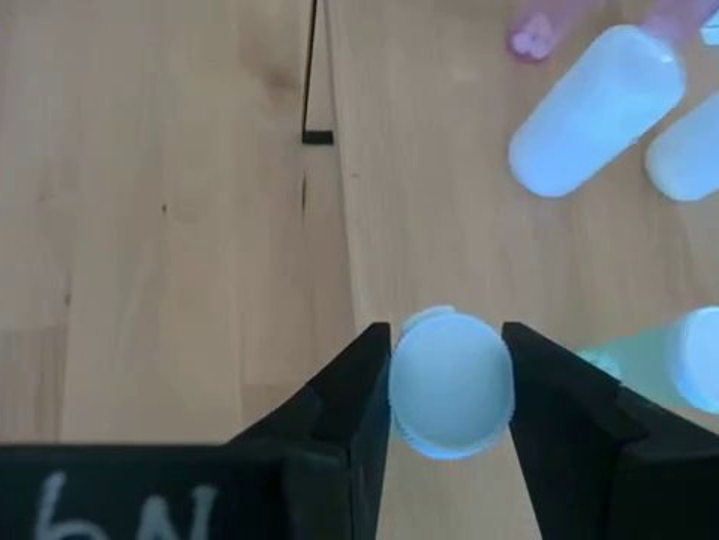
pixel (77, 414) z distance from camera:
275 mm
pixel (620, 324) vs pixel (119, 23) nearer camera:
pixel (620, 324)
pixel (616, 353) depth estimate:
155 mm
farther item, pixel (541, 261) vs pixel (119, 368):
pixel (119, 368)
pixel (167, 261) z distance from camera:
307 mm
